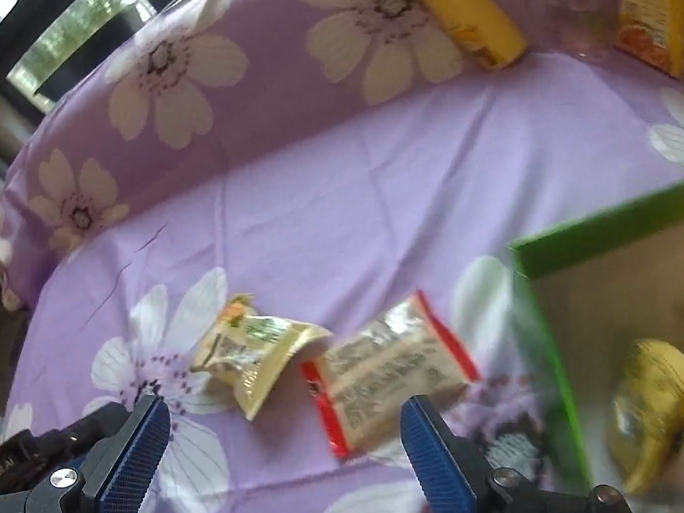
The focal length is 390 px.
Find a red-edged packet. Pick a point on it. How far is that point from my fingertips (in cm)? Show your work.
Where the fingertips would meet: at (290, 404), depth ~ 12.9 cm
Red-edged packet: at (405, 355), depth ~ 21.5 cm
Ahead = object depth - fingertip depth = 21.5 - 12.9 = 8.6 cm
Right of the fingertips ~ 6.8 cm
Down from the fingertips ~ -0.3 cm
Total distance = sqrt(ahead**2 + right**2 + down**2) = sqrt(8.6**2 + 6.8**2 + (-0.3)**2) = 11.0 cm
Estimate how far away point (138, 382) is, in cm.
33.9
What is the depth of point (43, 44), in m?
0.897
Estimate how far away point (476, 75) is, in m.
0.323
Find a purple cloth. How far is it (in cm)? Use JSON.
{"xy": [291, 138], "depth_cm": 41.9}
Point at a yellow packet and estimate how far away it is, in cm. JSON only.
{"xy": [246, 349], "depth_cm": 26.0}
